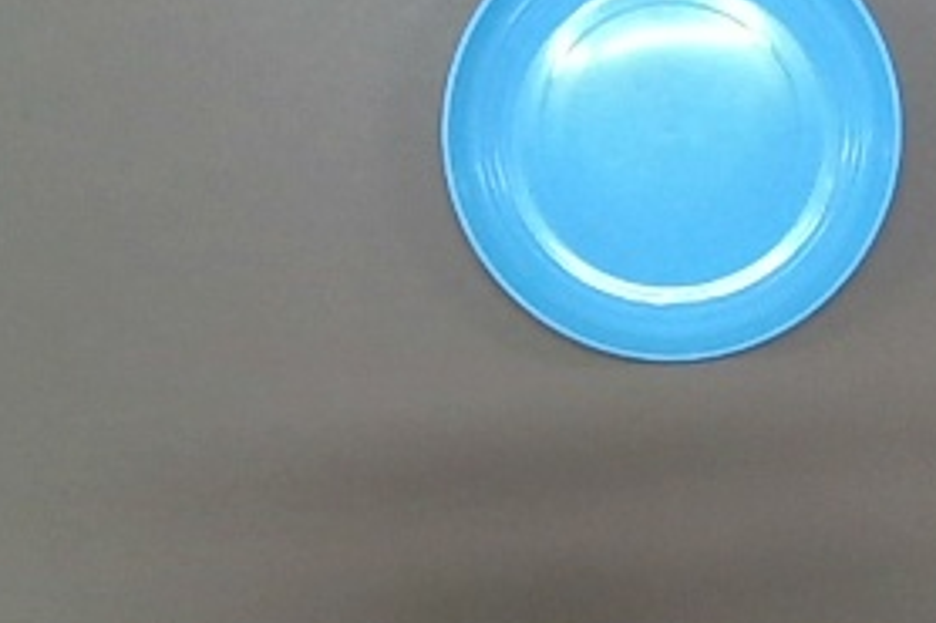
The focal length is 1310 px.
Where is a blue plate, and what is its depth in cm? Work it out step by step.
Location: (671, 99)
Opposite edges: (446, 131), (900, 131)
Size in the image = 900 − 446 = 454 px
Actual size ≈ 19.7 cm
Depth = focal length × actual size ÷ size in the image = 1310 × 19.7 ÷ 454 = 56.8 cm
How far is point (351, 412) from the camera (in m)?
0.60
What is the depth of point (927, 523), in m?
0.61
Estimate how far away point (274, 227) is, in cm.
59.1
